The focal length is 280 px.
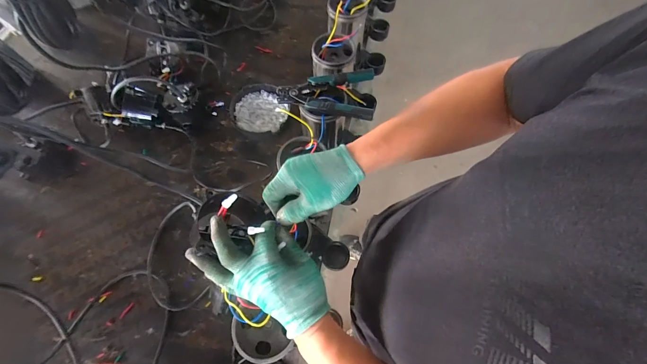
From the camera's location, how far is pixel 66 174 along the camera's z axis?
666 mm

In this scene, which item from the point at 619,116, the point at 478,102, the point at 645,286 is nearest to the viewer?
the point at 645,286

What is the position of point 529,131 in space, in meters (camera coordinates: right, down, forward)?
(0.173, -0.043, 0.237)

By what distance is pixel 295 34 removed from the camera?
862mm

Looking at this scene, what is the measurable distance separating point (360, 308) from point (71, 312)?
56.3 cm

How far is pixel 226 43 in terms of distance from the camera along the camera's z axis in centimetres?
81.2

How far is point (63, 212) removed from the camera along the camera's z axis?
0.634 m

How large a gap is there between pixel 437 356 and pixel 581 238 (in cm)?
14.2

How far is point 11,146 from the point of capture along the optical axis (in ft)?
1.917

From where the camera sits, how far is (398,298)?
316 millimetres

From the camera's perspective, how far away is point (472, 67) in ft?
7.223

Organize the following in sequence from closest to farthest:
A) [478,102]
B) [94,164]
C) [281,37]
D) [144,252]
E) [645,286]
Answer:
1. [645,286]
2. [478,102]
3. [144,252]
4. [94,164]
5. [281,37]

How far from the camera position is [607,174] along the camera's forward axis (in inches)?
6.68

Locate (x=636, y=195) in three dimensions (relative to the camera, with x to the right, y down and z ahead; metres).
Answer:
(0.170, 0.007, 0.153)

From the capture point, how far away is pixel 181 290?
1.879 feet

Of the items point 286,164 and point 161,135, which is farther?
point 161,135

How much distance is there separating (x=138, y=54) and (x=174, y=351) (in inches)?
29.87

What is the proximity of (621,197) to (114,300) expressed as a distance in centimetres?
74.4

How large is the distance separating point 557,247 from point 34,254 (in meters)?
0.858

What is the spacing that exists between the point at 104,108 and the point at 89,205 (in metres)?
0.224

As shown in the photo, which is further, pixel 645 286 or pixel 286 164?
pixel 286 164

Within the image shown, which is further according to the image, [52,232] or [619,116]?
[52,232]

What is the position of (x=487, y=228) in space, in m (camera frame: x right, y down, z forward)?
(0.138, 0.039, 0.238)
